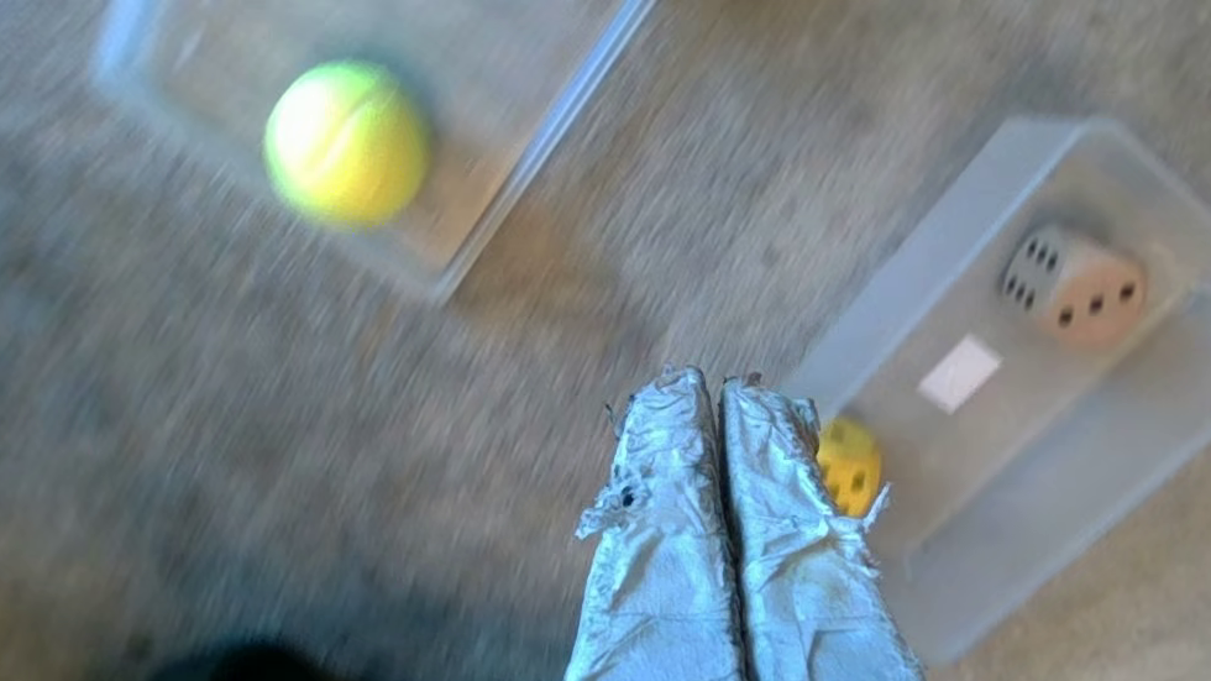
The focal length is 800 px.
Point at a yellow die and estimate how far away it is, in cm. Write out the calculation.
Pixel: (847, 446)
Endpoints: (837, 418), (865, 513)
Apparent span = sqrt((865 - 837)^2 + (513 - 418)^2) = 99 px
Actual span: about 5.6 cm
Distance from the camera = focal length * actual span / apparent span = 800 * 5.6 / 99 = 45.3 cm
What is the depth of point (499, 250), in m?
0.423
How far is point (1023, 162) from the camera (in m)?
0.361
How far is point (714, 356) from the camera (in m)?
0.455
